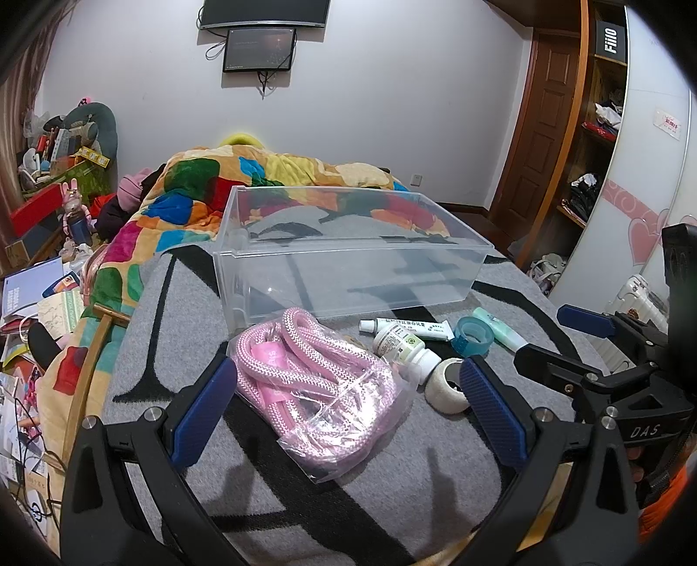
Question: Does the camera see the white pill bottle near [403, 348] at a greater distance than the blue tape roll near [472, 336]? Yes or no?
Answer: No.

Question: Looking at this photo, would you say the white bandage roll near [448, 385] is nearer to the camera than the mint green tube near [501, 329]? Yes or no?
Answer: Yes.

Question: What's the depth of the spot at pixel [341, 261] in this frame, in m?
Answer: 0.200

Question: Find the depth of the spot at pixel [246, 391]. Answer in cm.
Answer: 14.9

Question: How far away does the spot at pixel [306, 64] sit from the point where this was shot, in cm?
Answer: 119.9

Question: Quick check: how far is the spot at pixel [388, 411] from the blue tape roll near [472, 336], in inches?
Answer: 5.2

